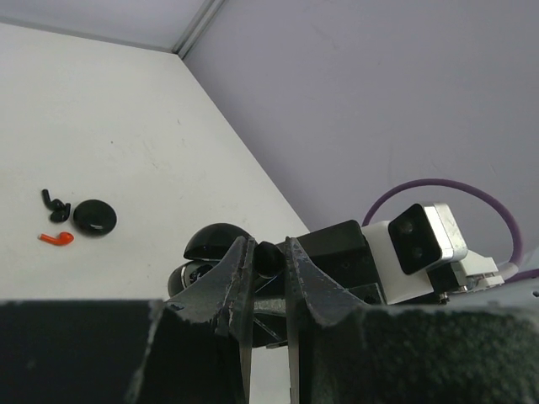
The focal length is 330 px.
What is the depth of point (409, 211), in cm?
22.4
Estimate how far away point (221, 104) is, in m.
0.83
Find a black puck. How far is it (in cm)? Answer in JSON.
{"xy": [94, 216], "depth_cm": 40.0}
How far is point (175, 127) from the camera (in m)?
0.64
